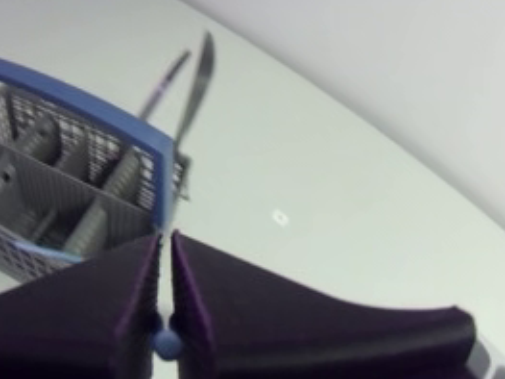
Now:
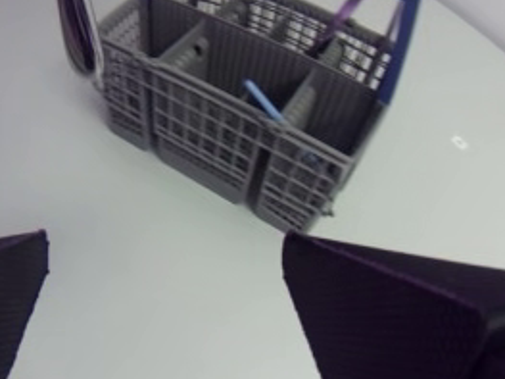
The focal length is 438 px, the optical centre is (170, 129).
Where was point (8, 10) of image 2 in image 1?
out of view
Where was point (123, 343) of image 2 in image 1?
out of view
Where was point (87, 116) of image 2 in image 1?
out of view
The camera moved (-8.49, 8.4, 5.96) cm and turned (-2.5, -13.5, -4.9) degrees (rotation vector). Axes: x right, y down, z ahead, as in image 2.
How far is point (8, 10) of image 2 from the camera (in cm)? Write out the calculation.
In image 1: out of view, so can't triangulate
Estimated depth ≈ 56.4 cm
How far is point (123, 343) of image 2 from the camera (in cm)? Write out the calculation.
In image 1: out of view, so can't triangulate
Estimated depth ≈ 29.1 cm
